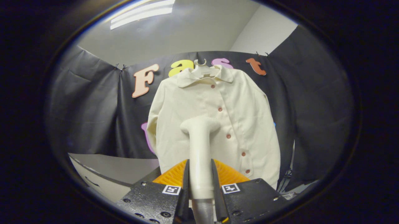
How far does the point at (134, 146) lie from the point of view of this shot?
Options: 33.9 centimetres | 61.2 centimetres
61.2 centimetres
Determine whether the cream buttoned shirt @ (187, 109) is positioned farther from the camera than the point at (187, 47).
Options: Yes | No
No
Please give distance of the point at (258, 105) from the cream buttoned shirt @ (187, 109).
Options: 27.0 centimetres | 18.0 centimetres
27.0 centimetres
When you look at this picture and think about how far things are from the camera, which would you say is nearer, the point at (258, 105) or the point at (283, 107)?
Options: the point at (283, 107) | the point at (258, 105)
the point at (258, 105)
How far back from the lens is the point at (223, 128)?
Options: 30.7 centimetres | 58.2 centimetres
30.7 centimetres
